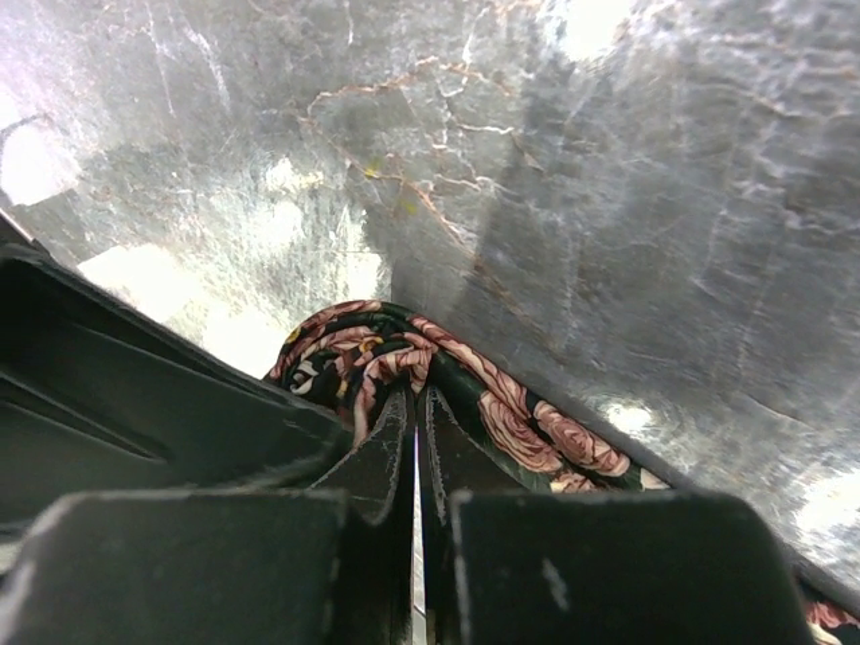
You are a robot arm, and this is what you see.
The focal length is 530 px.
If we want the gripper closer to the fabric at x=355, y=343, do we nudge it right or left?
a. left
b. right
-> a. left
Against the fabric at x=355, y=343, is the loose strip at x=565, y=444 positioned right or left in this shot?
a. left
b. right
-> b. right
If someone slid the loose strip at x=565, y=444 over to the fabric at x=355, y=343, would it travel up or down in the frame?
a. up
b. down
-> a. up
